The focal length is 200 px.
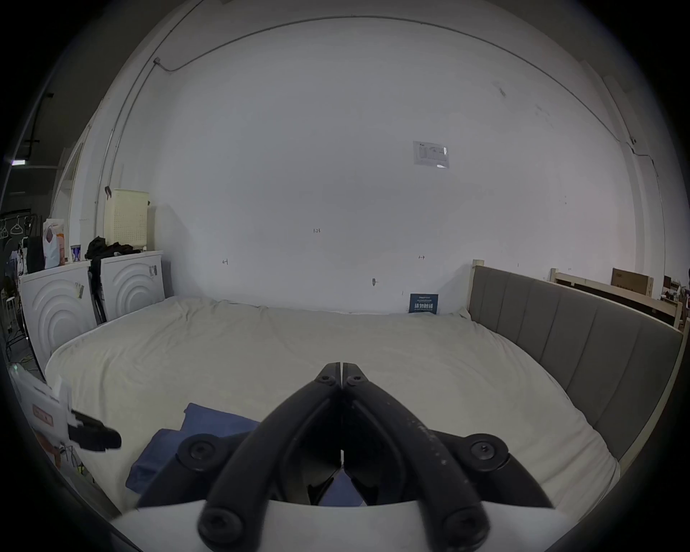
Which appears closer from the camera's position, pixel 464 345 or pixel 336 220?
pixel 464 345

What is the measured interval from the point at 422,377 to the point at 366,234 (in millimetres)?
812

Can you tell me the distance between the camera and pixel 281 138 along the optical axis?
106.3 centimetres

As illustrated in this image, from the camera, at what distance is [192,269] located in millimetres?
1259

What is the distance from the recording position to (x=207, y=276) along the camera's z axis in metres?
1.25

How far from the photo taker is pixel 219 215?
117.6 centimetres

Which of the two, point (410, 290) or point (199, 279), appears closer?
point (410, 290)

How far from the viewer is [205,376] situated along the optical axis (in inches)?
18.09

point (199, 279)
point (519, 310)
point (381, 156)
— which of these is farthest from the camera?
point (199, 279)

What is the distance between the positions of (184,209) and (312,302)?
1.24 meters

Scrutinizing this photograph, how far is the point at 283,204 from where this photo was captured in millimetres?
1134

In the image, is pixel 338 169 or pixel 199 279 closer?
pixel 338 169

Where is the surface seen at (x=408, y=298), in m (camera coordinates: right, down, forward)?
(0.371, 0.127, 1.159)

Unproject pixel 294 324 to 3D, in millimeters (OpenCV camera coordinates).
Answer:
(-237, 225, 923)

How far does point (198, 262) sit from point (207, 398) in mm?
1202

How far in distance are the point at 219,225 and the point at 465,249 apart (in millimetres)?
1592

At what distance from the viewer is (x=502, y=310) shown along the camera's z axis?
709mm

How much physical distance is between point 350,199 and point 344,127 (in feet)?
1.55

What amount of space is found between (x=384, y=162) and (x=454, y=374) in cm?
110.1

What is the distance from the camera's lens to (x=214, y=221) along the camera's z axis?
1.19 m

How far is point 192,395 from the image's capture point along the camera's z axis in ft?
1.22

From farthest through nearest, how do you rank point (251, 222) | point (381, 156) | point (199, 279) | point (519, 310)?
point (199, 279)
point (251, 222)
point (381, 156)
point (519, 310)

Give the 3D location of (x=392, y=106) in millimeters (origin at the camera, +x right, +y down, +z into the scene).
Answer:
(297, -1075, 977)
